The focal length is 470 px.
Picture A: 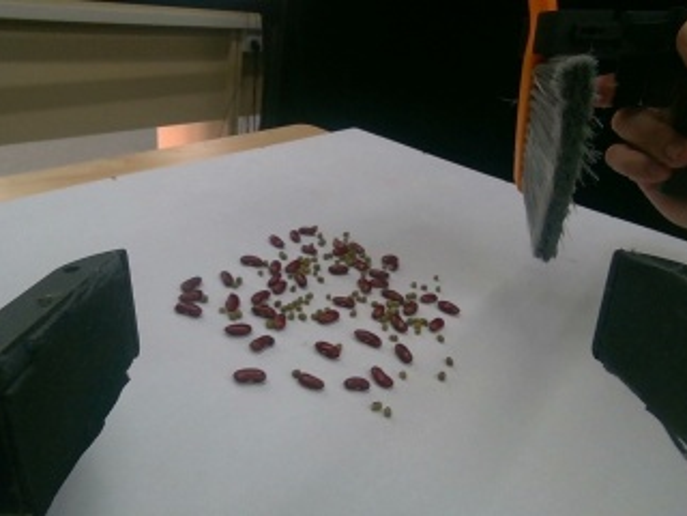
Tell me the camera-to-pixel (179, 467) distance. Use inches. About 7.8 inches.
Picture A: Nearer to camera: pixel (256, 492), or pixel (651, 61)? It's pixel (256, 492).
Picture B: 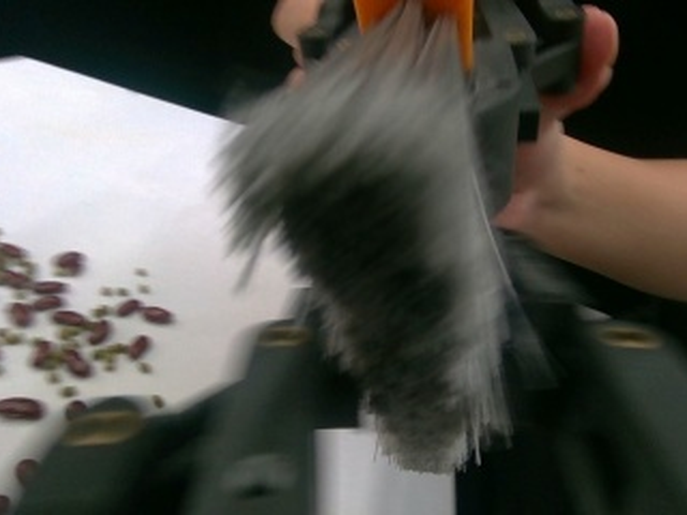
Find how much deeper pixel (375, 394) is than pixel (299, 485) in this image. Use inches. Just about 0.9 inches.
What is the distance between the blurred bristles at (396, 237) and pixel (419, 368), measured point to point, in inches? I'd say 0.9 inches.
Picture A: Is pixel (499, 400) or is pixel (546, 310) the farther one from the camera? Farther: pixel (546, 310)
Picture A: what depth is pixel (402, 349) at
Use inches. Its depth is about 11.2 inches.
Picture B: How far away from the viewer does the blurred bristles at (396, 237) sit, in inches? It's 2.1 inches away.
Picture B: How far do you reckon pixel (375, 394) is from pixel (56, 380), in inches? It's about 7.7 inches.
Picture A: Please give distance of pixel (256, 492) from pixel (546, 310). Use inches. It comes to 10.1 inches.
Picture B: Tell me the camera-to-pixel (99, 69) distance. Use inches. The depth is 36.2 inches.
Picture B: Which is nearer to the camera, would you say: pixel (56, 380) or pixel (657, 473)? Pixel (657, 473) is nearer.
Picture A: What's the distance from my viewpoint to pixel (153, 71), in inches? 59.1 inches, roughly.
